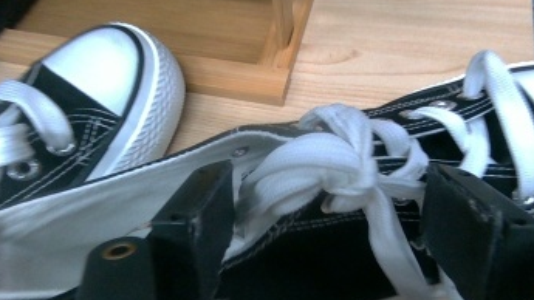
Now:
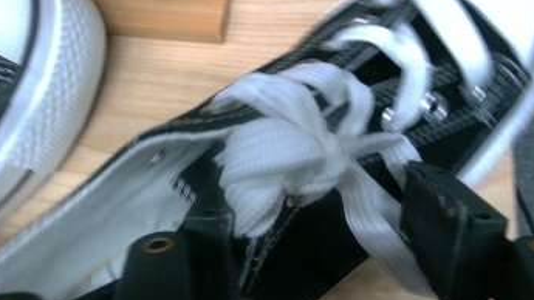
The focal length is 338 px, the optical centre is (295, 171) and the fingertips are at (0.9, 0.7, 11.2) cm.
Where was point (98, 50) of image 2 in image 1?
[178, 105]
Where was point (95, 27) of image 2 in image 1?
[179, 87]
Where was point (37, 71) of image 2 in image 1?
[133, 122]
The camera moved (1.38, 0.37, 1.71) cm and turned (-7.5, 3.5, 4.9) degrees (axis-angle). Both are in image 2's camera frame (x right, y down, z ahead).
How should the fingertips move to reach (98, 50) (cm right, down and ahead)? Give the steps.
Same point in image 1: (178, 105)
Lens distortion: small
With the camera's turn undone = (178, 105) rotated by (7.5, -3.5, -4.9) degrees = (142, 67)
Disparity in x = 142 - 98 = 44 px
Pixels from centre = 142 - 295 = -153 px
Depth = (focal length * move right - pixels from centre * move ahead) / disparity = (338 * 1.38 - (-153) * 1.71) / 44 = (466.44 - (-261.63)) / 44 = 728.07 / 44 = 16.5 cm
Right of the camera = (x - centre x) * depth / focal length = (98 - 295) * 16.5 / 338 = -9.6 cm
Down from the camera = (y - centre y) * depth / focal length = (50 - 171) * 16.5 / 338 = -5.9 cm
From the fingertips = (right, down, depth) - fingertips = (-9.6, -5.9, 16.5) - (0.9, 0.7, 11.2) = (-10.5, -6.6, 5.3) cm
Between the fingers? no
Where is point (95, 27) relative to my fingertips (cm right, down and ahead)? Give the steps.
Same point in image 1: (179, 87)
Lens distortion: small
With the camera's turn undone = (179, 87) rotated by (7.5, -3.5, -4.9) degrees = (141, 48)
Disparity in x = 141 - 95 = 46 px
Pixels from centre = 141 - 295 = -154 px
Depth = (focal length * move right - pixels from centre * move ahead) / disparity = (338 * 1.38 - (-154) * 1.71) / 46 = (466.44 - (-263.34)) / 46 = 729.78 / 46 = 15.9 cm
Right of the camera ~ -9.6 cm
Down from the camera ~ -6.8 cm
From the fingertips = (right, down, depth) - fingertips = (-9.6, -6.8, 15.9) - (0.9, 0.7, 11.2) = (-10.5, -7.5, 4.7) cm
Between the fingers? no
